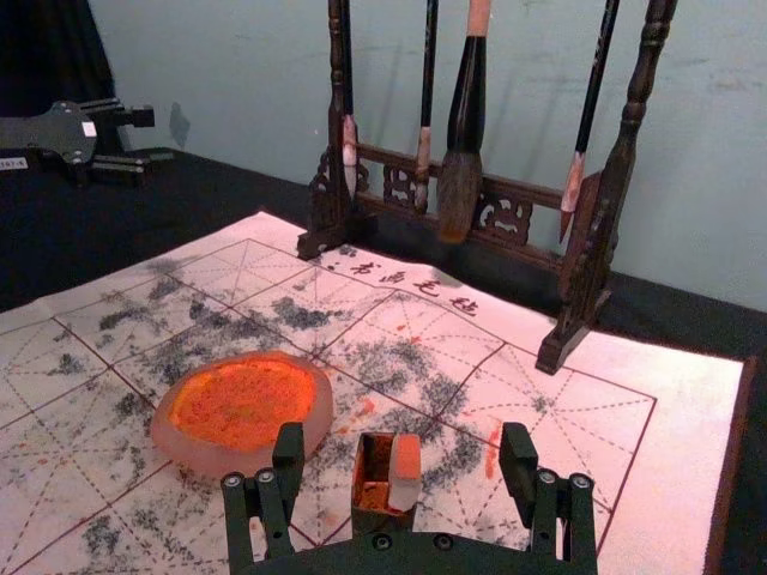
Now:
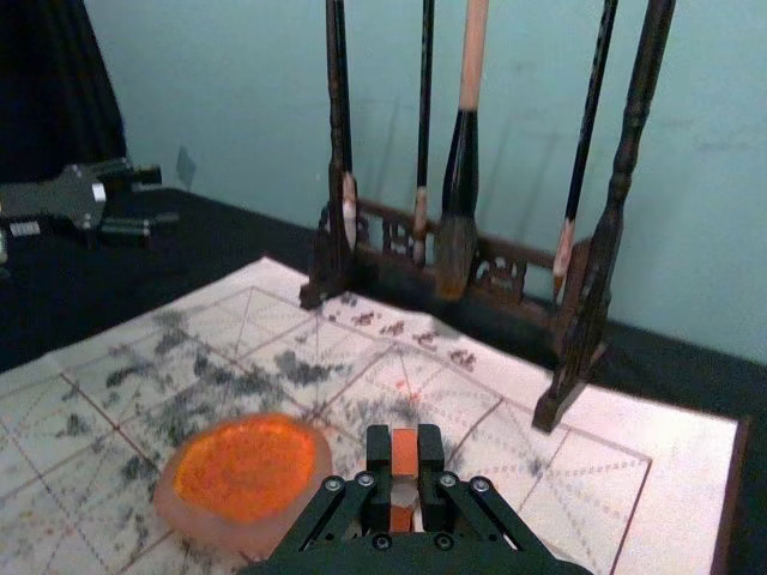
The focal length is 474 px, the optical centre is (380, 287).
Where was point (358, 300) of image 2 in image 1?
[358, 251]
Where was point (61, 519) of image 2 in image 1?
[55, 450]
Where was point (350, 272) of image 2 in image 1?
[349, 223]
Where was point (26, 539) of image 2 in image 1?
[19, 469]
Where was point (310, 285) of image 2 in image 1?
[309, 234]
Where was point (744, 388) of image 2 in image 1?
[749, 334]
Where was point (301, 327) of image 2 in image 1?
[299, 276]
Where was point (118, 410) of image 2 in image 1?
[111, 351]
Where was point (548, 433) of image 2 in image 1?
[551, 374]
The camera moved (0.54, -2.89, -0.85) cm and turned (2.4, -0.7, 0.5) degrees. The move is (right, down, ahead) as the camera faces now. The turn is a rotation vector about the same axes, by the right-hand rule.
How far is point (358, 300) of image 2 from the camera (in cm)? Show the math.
Same point in image 1: (358, 251)
Lens distortion: small
With the camera's turn undone = (358, 251) rotated by (-2.4, 0.7, -0.5) degrees = (364, 271)
Parallax in y = 271 - 300 = -29 px
Pixels from centre = 271 - 287 = -16 px
Depth = (focal length * move down - pixels from centre * move ahead) / parallax = (474 * (-2.89) - (-16) * (-0.85)) / (-29) = (-1369.86 - 13.6) / (-29) = -1383.46 / (-29) = 47.7 cm
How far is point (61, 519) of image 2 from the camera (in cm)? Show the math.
Same point in image 1: (55, 450)
Lens distortion: small
With the camera's turn undone = (55, 450) rotated by (-2.4, 0.7, -0.5) degrees = (60, 474)
Parallax in y = 474 - 519 = -45 px
Pixels from centre = 474 - 287 = 187 px
Depth = (focal length * move down - pixels from centre * move ahead) / parallax = (474 * (-2.89) - 187 * (-0.85)) / (-45) = (-1369.86 - (-158.95)) / (-45) = -1210.91 / (-45) = 26.9 cm
